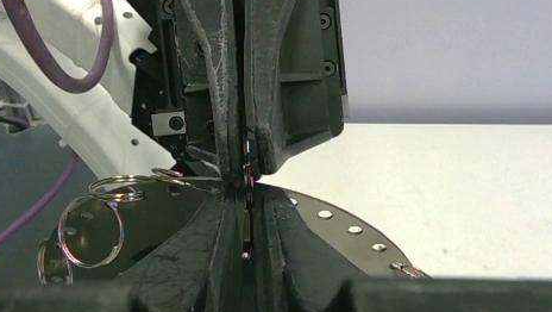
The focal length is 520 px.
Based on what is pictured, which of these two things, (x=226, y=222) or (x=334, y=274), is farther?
(x=226, y=222)

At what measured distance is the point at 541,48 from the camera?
0.694 meters

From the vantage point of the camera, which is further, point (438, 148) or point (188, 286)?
point (438, 148)

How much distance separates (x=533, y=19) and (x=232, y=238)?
2.214 ft

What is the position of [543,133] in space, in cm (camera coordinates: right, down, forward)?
(38.1, -3.2, 74.5)

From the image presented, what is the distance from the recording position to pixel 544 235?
606 millimetres

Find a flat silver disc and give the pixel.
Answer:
[358,231]

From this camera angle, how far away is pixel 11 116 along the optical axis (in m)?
0.702

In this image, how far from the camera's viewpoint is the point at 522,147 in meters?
0.722

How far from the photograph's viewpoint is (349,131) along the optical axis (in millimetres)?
735

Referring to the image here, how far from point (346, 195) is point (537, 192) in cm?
24.1

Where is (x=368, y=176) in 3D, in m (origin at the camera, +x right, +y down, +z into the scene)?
(0.117, 0.026, 0.666)

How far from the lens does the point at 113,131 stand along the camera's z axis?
42.2cm

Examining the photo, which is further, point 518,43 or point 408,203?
point 518,43

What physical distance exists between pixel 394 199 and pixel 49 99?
41.0cm

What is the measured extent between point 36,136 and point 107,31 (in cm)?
44.5

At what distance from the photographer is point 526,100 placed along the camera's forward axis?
75.2 centimetres

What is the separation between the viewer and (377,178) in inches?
26.16
